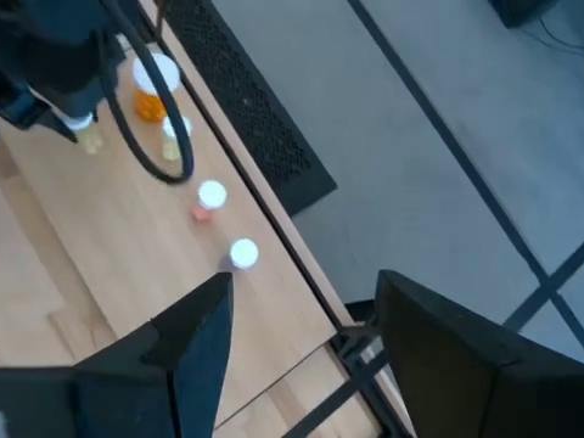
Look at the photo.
Operator: How far into the scene is the spot at pixel (546,111), counting from the camera, in m?
Robot: Approximately 2.24 metres
Operator: How far into the scene is the spot at pixel (504,39), counting from the camera, in m?
Robot: Approximately 2.30 metres
Operator: How far into the scene is the spot at pixel (275,248), counting from the camera, in m?
Robot: Approximately 0.45 metres
Operator: How far into the scene is the spot at pixel (260,68), counting from the camera, in m?
Robot: Approximately 1.63 metres
Operator: How far into the scene is the spot at pixel (43,142), counting from the camera, in m?
Robot: Approximately 0.38 metres
